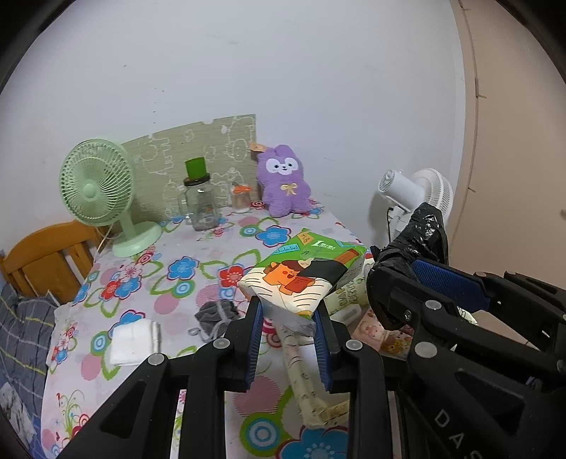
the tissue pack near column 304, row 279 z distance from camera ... 4.4 inches
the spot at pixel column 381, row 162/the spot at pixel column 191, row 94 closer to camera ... the spot at pixel column 191, row 94
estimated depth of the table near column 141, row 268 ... 16.8 inches
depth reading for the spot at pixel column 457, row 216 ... 36.4 inches
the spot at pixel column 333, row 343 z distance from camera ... 3.1 inches
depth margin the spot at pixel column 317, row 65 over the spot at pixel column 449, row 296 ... 16.1 inches
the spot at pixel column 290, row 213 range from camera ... 23.6 inches
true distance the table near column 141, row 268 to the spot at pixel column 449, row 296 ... 21.3 inches
